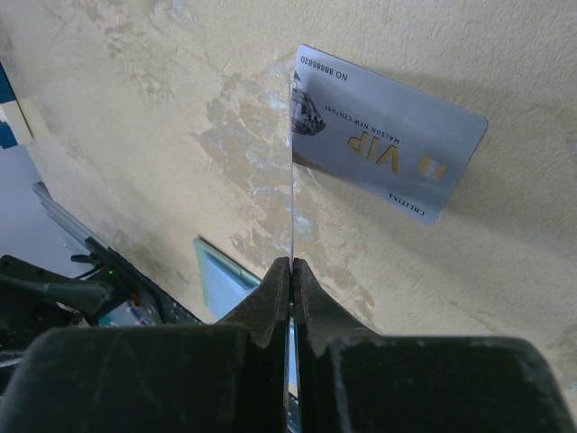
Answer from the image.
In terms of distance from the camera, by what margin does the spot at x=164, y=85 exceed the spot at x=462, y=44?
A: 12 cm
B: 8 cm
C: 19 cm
A
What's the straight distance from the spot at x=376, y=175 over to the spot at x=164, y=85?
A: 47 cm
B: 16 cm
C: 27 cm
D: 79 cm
B
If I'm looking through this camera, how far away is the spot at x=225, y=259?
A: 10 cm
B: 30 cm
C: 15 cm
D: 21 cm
B
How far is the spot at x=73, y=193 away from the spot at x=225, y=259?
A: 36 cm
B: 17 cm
A
